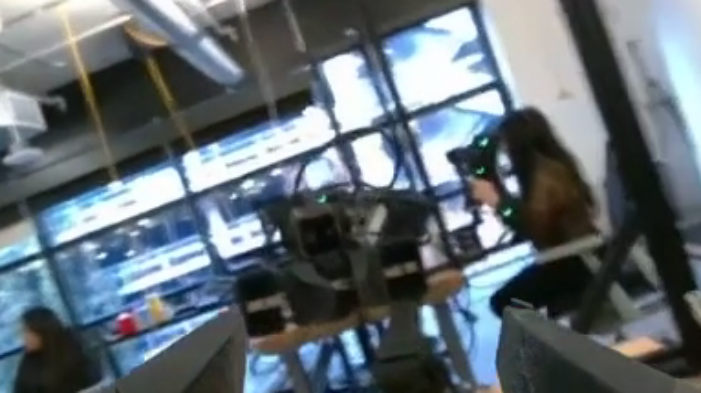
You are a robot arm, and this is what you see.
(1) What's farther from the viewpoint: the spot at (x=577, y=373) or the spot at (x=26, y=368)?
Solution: The spot at (x=26, y=368)
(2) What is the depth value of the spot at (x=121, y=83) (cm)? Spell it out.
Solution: Four hundred forty-nine centimetres
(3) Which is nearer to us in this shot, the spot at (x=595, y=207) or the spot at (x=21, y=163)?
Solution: The spot at (x=595, y=207)
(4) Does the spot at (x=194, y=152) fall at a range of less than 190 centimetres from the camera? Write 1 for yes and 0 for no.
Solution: 0
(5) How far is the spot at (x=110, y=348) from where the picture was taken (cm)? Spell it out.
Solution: Four hundred twenty-two centimetres
